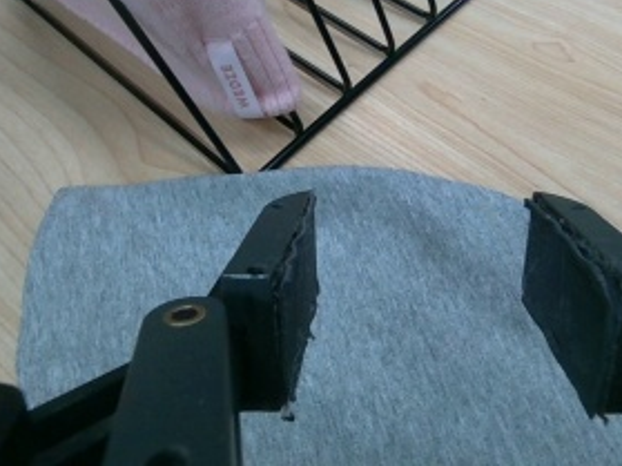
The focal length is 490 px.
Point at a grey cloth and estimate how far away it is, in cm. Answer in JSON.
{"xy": [435, 386], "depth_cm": 16.0}
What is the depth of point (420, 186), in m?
0.19
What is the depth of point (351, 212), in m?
0.19
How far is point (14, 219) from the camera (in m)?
0.20
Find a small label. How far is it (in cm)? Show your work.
Position in the image: (228, 68)
Edges: (216, 43), (251, 118)
Apparent size = √((251 - 216)² + (118 - 43)²) = 83 px
True size ≈ 3.3 cm
Distance from the camera = focal length · true size / apparent size = 490 · 3.3 / 83 = 19.5 cm
